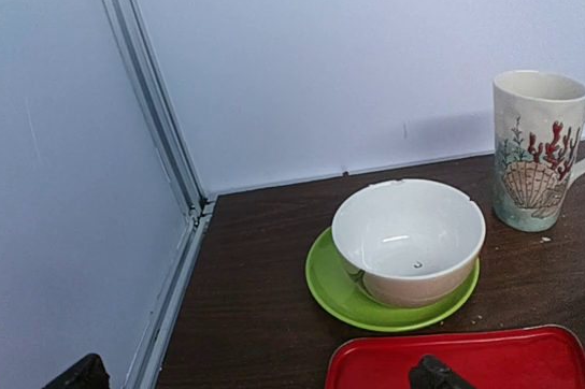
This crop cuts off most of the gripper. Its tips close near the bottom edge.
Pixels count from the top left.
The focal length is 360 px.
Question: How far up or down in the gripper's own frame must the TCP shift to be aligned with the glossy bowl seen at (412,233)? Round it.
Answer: Down by 7 centimeters.

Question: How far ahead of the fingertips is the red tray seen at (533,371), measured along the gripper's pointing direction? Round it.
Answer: About 5 centimeters.

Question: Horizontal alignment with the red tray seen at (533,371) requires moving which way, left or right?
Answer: Right.

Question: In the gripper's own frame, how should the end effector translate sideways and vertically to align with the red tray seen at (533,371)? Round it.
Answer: Right by 19 centimeters, down by 10 centimeters.

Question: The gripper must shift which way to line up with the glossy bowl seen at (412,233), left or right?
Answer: Right.

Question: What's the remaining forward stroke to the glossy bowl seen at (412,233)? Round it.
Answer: About 19 centimeters.

